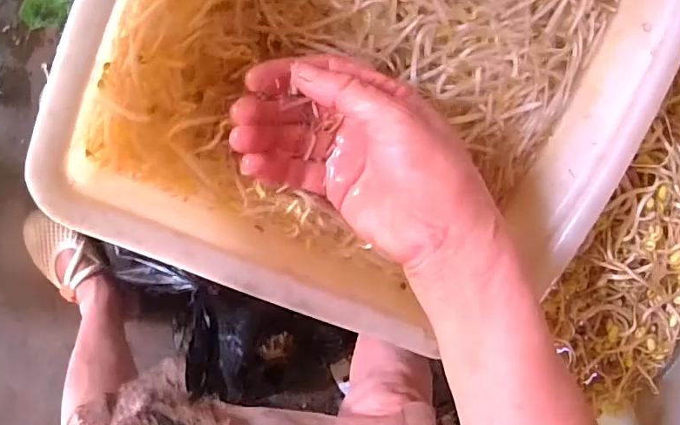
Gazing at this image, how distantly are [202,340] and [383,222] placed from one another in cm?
41.3

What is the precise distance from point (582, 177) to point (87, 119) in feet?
0.943

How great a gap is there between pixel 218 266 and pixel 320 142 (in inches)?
3.60

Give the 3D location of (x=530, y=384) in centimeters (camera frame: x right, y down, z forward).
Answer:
(10.4, 8.4, 26.1)

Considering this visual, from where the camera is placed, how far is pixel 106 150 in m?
0.275

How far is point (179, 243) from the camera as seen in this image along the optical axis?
0.264 metres

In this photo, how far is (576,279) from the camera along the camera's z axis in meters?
0.375

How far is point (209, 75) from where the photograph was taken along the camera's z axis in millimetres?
280

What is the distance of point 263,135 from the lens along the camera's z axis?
28.8 centimetres

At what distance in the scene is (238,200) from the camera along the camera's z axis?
0.308 meters

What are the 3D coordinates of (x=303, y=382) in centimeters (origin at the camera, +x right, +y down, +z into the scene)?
(-7.0, 34.1, 103.8)

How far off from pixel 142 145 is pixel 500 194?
0.760 ft

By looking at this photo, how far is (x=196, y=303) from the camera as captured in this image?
25.42 inches

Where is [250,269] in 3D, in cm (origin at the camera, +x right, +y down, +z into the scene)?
(-4.8, 3.0, 28.1)

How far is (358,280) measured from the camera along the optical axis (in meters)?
0.342

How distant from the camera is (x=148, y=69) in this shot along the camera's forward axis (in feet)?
0.879
